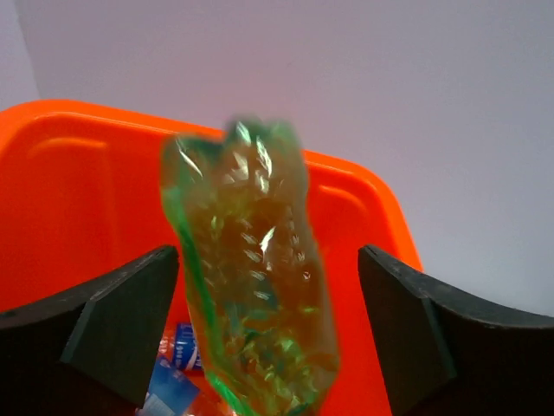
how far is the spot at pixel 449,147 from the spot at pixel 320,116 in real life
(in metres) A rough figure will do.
0.20 m
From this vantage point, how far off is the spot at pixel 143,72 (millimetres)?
469 mm
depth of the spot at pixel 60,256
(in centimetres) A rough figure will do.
30 cm
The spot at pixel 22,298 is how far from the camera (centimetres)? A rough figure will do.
26 cm
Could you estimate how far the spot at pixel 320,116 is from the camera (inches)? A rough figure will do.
19 in
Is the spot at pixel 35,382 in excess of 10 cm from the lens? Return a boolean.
False
